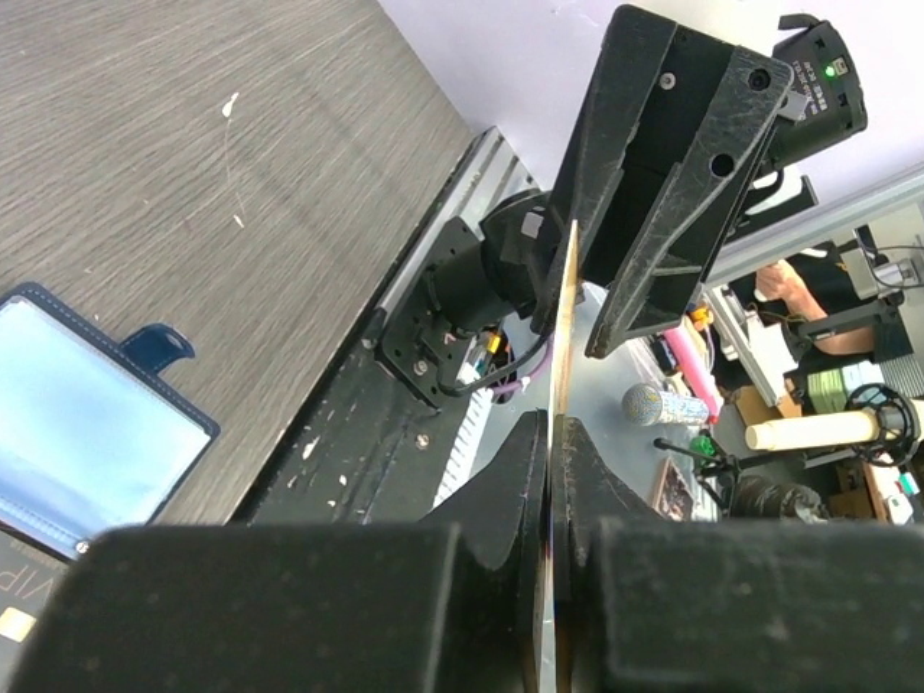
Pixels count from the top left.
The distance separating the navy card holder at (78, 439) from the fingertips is 22.4 cm.
